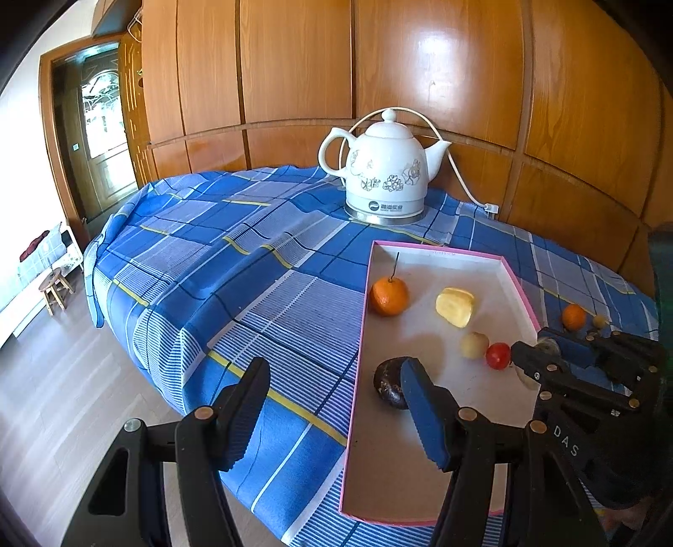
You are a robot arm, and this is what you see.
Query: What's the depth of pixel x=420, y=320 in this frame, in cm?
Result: 26.1
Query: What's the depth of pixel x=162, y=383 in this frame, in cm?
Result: 23.1
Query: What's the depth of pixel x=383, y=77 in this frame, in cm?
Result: 41.9
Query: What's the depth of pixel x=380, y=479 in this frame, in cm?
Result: 14.7
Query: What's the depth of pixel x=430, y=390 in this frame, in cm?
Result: 9.0
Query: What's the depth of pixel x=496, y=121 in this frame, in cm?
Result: 36.8
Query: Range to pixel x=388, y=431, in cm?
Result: 17.6
